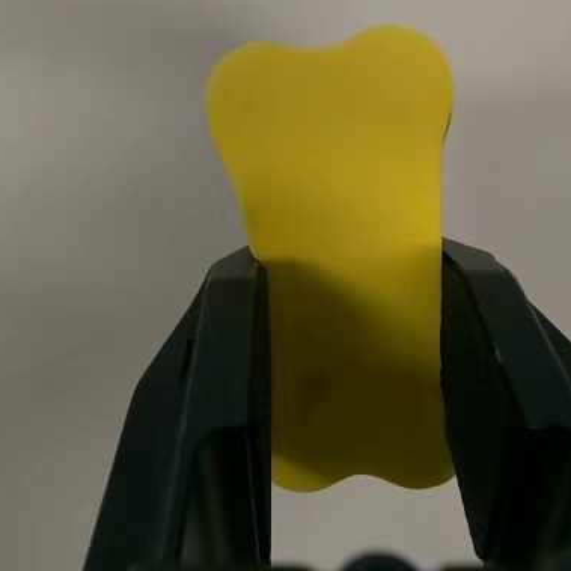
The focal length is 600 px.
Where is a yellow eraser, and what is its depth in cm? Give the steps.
Pixel: (330, 134)
Opposite edges: (329, 47), (340, 478)
Size in pixels = sqrt((340 - 329)**2 + (478 - 47)**2) = 431 px
Actual size ~ 6.4 cm
Depth = focal length * actual size / size in pixels = 600 * 6.4 / 431 = 8.9 cm
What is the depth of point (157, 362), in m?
0.069
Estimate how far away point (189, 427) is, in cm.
6.1
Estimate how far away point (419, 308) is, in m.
0.086
